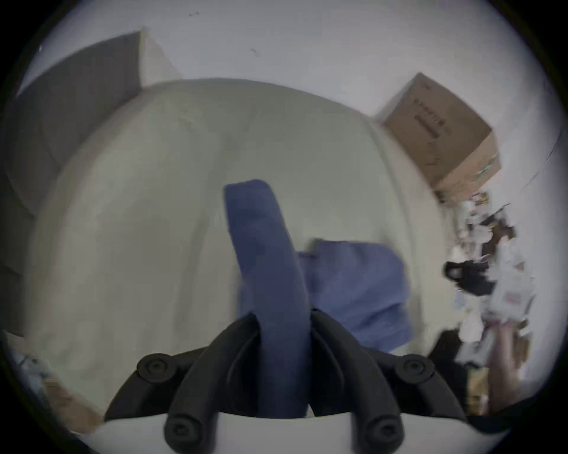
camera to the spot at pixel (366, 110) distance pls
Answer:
The depth is 81.0 centimeters.
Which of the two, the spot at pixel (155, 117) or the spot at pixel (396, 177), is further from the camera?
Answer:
The spot at pixel (396, 177) is further away.
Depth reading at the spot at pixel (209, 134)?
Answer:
Estimated at 33.3 centimeters.
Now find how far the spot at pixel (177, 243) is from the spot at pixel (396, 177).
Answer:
It comes to 72.0 centimeters.
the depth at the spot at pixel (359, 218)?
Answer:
The camera is 35.3 centimeters from the spot at pixel (359, 218).
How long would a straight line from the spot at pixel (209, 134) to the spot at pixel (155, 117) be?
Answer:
About 21.8 centimeters, straight-line.
